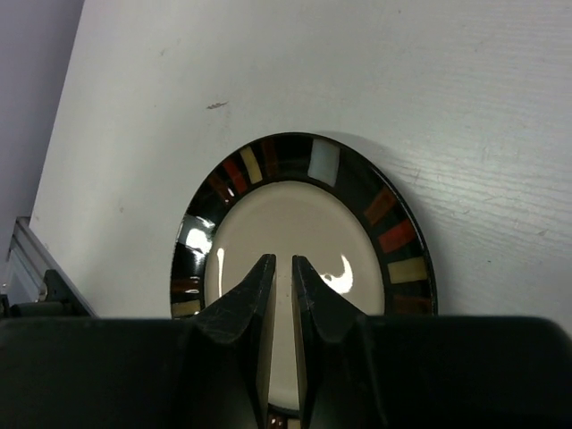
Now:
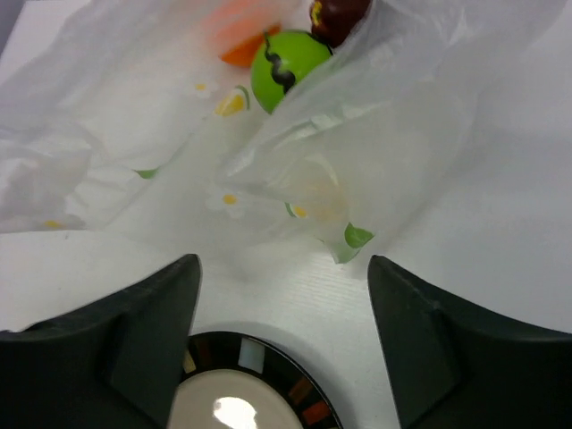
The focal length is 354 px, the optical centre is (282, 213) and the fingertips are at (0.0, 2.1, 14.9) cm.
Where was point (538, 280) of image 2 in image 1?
out of view
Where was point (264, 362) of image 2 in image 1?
[337, 170]
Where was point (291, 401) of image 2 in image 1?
[366, 223]
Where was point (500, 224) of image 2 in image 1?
out of view
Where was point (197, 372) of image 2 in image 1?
[264, 182]
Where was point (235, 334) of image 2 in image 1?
[306, 135]
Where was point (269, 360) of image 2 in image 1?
[344, 167]
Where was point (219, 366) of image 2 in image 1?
[287, 177]
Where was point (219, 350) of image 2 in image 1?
[286, 154]
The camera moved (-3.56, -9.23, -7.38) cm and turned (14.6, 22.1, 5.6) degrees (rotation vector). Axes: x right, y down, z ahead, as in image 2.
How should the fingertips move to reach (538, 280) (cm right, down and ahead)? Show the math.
In image 1: out of view, so can't triangulate
Depth by eye ≈ 26.7 cm
Right of the camera ≈ 19.6 cm
Down from the camera ≈ 5.1 cm
From the fingertips = (right, down, depth) - fingertips = (19.6, 5.1, 26.7) - (0.0, 2.1, 14.9) = (19.6, 3.0, 11.8) cm
Between the fingers? no
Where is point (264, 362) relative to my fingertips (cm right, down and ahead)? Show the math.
In image 1: (337, 170)
Lens distortion: small
Corrected for the turn = (337, 170) rotated by (-14.6, -22.1, -5.6) degrees = (198, 263)
Disparity in y = 263 - 362 = -99 px
Pixels from centre = 263 - 213 = 50 px
Depth = (focal length · move down - pixels from centre · move ahead) / disparity = (354 · (-9.23) - 50 · (-7.38)) / (-99) = (-3267.42 - (-369)) / (-99) = -2898.42 / (-99) = 29.3 cm
Right of the camera ≈ -1.6 cm
Down from the camera ≈ 12.5 cm
From the fingertips = (right, down, depth) - fingertips = (-1.6, 12.5, 29.3) - (0.0, 2.1, 14.9) = (-1.6, 10.4, 14.4) cm
Between the fingers? no
